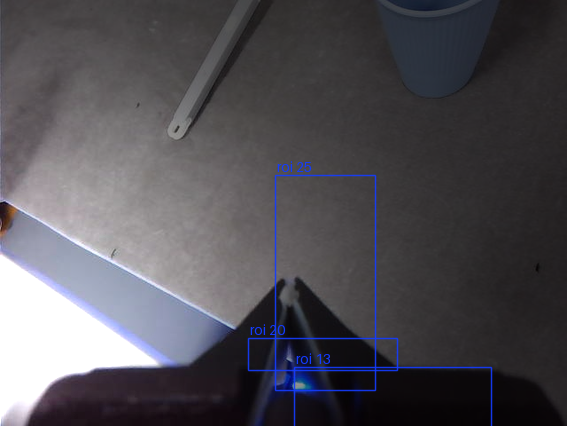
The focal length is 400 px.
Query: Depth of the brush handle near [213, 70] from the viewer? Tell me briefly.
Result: Depth: 0.389 metres.
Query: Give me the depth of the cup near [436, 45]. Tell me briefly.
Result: Its depth is about 0.248 metres.
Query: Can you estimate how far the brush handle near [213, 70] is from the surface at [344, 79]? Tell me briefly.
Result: My estimate is 0.129 metres.
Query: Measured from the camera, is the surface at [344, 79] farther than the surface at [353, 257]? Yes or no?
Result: Yes
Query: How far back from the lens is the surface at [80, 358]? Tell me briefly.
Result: Looks like 0.366 metres.
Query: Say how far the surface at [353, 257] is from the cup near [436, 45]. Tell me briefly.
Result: It comes to 0.155 metres.
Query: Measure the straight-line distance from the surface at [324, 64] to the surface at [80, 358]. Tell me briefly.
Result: It's about 0.349 metres.
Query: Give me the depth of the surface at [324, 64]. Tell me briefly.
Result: About 0.364 metres from the camera.
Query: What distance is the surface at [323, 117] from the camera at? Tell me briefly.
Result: I'd estimate 0.349 metres.
